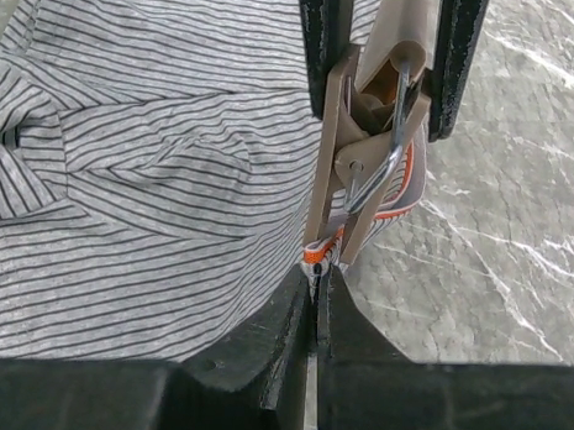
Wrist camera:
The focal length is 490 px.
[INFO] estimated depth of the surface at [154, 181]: 28.4 centimetres
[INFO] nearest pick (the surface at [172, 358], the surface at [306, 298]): the surface at [306, 298]
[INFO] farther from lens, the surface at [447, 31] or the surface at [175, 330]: the surface at [175, 330]
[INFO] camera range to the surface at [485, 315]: 28.2 centimetres
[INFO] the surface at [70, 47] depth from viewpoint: 30.6 centimetres
